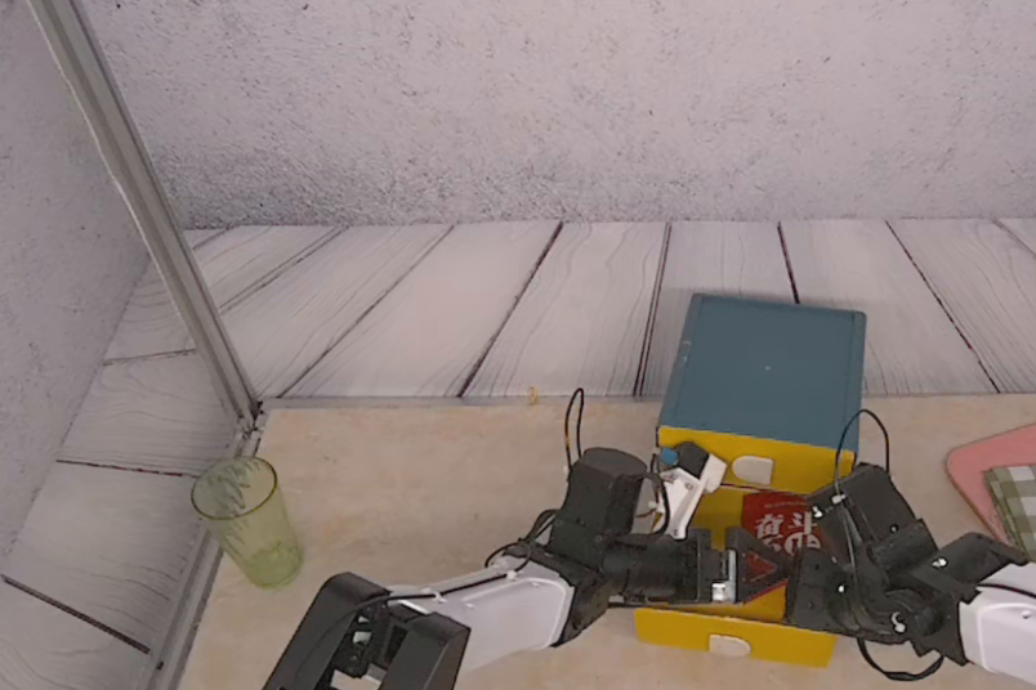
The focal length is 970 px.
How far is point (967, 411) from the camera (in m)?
1.245
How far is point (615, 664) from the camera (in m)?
1.001
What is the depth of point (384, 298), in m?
1.157
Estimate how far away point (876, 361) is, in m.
1.236
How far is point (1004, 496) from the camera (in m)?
1.117
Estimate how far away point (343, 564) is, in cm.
108.3
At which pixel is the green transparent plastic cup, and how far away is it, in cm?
(269, 556), 103.6 cm
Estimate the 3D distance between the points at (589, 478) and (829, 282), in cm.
50.1
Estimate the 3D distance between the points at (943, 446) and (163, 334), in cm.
92.5
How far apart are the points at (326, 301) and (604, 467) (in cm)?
54.6
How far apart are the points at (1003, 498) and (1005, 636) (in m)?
0.560
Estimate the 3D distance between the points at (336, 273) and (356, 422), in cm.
19.7
